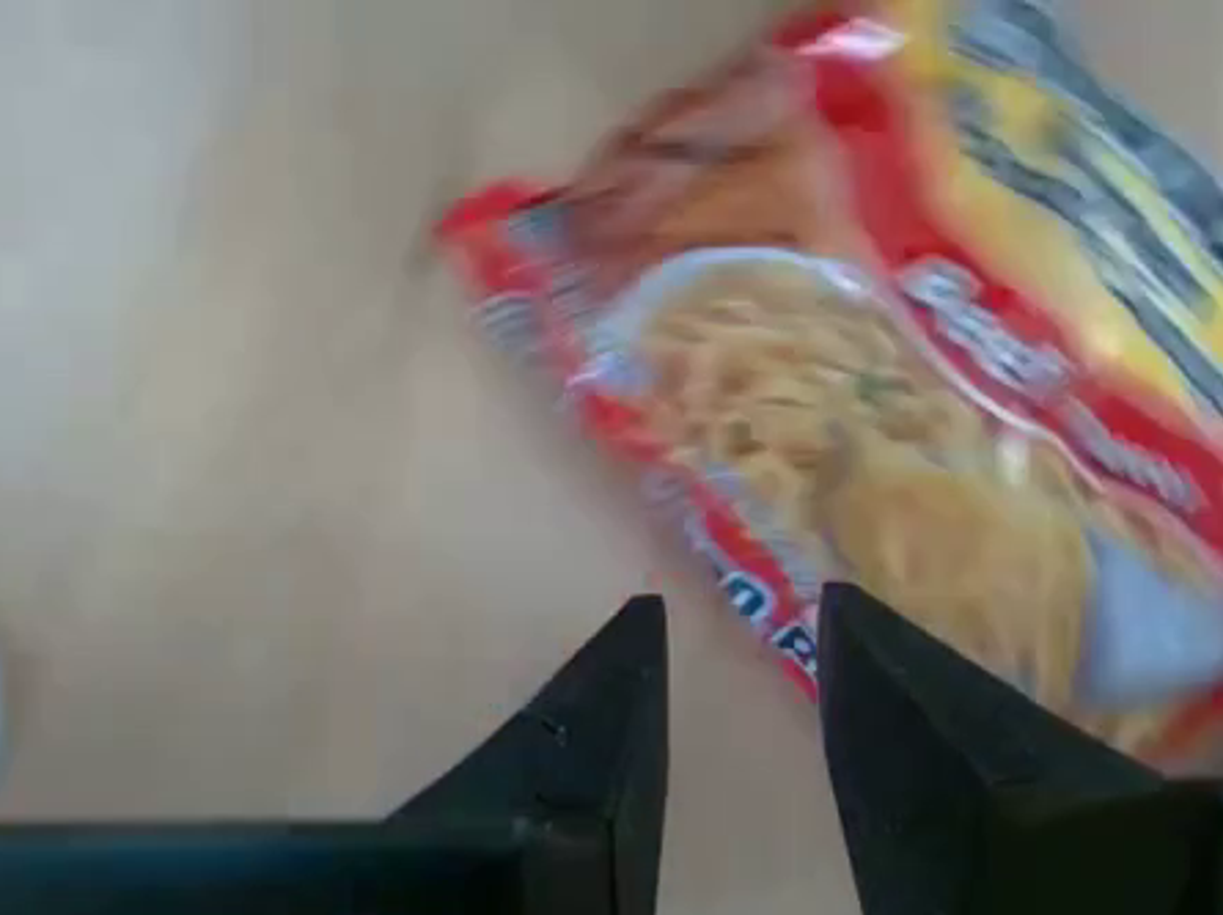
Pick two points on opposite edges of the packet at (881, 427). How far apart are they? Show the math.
Physical size ~ 9.7 cm
Endpoints: (718, 577), (1180, 154)
Apparent size = sqrt((1180 - 718)**2 + (577 - 154)**2) = 626 px
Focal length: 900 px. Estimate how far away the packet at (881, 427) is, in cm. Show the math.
Distance = focal length * physical size / apparent size = 900 * 9.7 / 626 = 13.9 cm
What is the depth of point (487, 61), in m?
0.163
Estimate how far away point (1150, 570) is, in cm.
12.6
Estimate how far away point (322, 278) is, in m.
0.151
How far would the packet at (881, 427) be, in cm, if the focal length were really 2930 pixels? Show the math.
Distance = focal length * physical size / apparent size = 2930 * 9.7 / 626 = 45.4 cm
